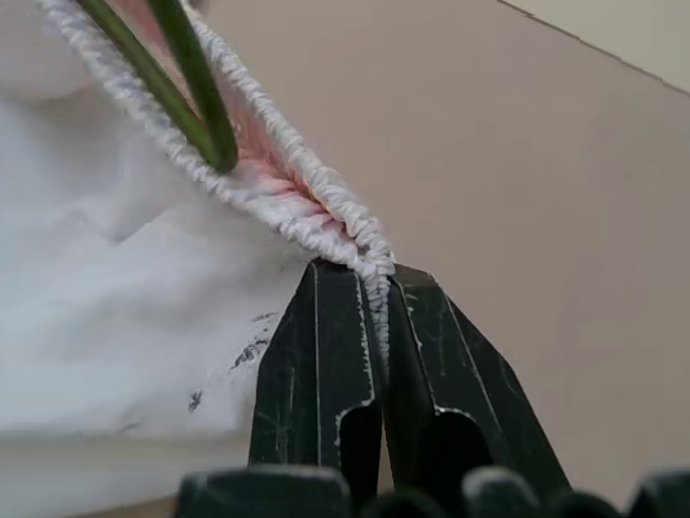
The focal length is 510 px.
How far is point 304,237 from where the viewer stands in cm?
8.7

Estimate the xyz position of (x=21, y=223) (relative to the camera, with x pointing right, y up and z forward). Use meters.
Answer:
(-0.090, 0.010, 0.137)

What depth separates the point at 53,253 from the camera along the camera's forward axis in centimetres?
13.1

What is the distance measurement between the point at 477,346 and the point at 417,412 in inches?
0.51

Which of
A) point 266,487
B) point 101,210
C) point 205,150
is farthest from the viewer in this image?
point 101,210

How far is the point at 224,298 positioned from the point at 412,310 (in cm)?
5.2

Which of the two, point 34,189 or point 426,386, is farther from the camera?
point 34,189

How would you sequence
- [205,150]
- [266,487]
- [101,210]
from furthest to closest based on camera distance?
1. [101,210]
2. [205,150]
3. [266,487]

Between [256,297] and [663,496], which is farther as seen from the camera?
[256,297]

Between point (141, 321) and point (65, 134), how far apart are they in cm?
7.3

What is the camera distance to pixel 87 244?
13.0 centimetres

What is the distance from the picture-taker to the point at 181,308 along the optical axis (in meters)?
0.110

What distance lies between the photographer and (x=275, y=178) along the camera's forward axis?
0.311 feet

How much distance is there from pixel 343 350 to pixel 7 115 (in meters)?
0.147

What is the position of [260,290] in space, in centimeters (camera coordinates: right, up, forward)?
(-1.8, -0.7, 10.9)

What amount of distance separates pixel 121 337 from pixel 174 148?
1.86 inches

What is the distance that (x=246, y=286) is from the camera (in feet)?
0.361

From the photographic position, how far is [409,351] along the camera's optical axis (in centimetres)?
6.7

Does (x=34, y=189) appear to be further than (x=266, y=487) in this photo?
Yes

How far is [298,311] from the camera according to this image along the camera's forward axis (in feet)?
0.244

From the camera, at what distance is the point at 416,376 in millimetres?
65

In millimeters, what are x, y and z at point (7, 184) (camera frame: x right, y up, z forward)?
(-99, 22, 144)

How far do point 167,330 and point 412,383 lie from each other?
0.065 metres
